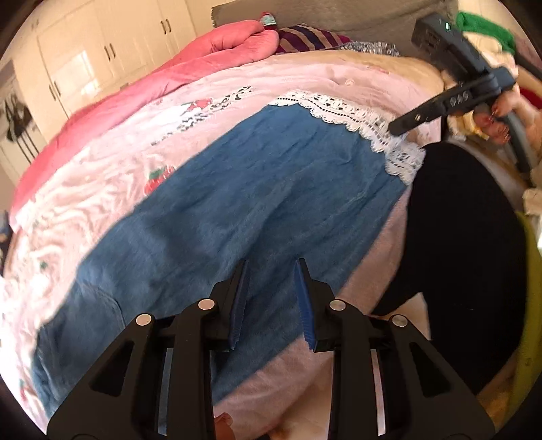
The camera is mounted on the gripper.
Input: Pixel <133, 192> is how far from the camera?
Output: 26.1 centimetres
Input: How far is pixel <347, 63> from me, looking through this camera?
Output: 43.1 centimetres
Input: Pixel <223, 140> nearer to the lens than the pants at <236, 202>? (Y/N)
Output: N
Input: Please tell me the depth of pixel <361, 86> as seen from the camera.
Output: 34.1 centimetres
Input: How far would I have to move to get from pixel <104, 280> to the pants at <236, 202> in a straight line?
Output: 14.2 centimetres
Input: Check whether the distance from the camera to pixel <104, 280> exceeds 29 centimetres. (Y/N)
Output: N
